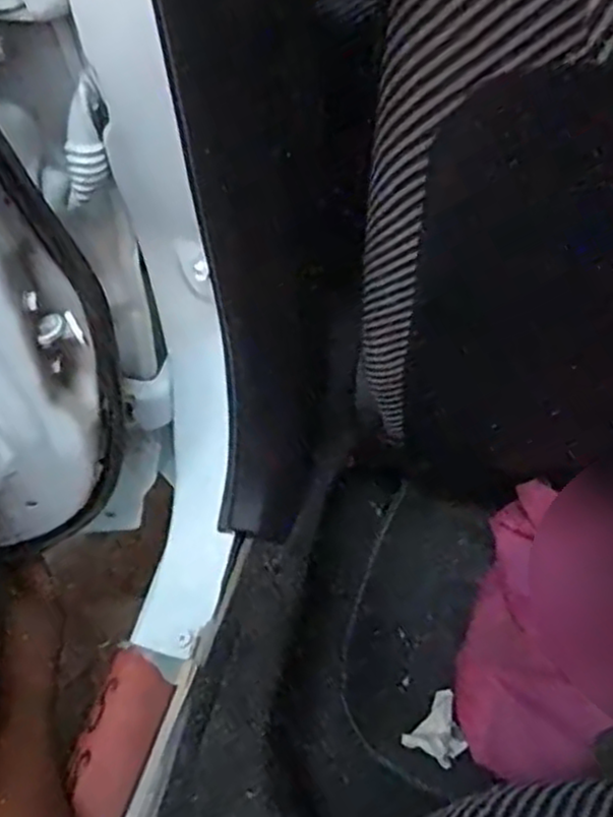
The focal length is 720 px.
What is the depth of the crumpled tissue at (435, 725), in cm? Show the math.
Edge pixels: (450, 689), (404, 747)
Actual span ~ 6.0 cm
Span in pixels = sqrt((450 - 404)**2 + (747 - 689)**2) = 74 px
Depth = focal length * actual span / span in pixels = 720 * 6.0 / 74 = 58.4 cm
